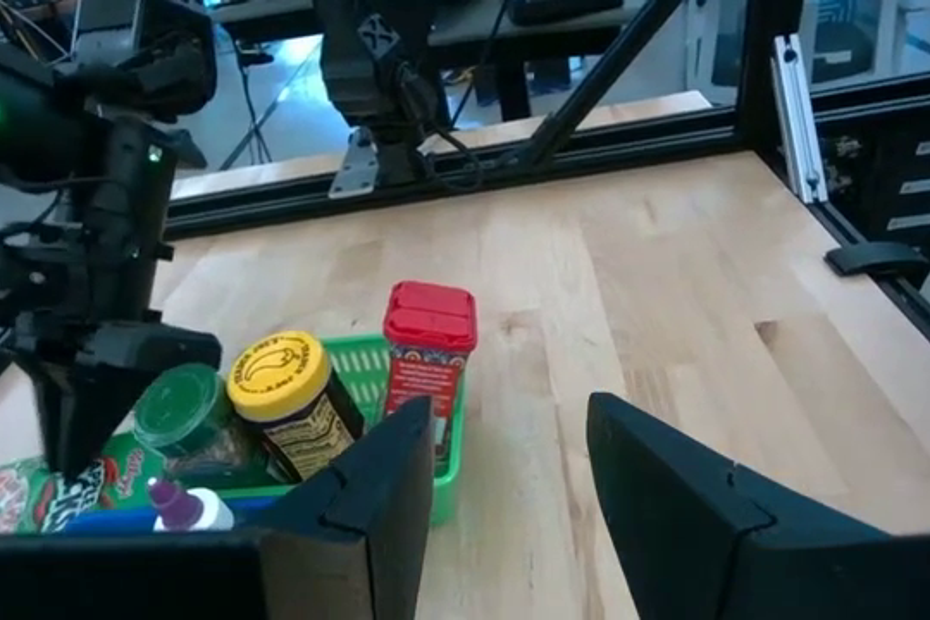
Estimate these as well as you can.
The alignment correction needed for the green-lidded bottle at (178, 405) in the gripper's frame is 138 mm left and 70 mm down.
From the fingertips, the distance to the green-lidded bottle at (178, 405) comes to 201 mm.
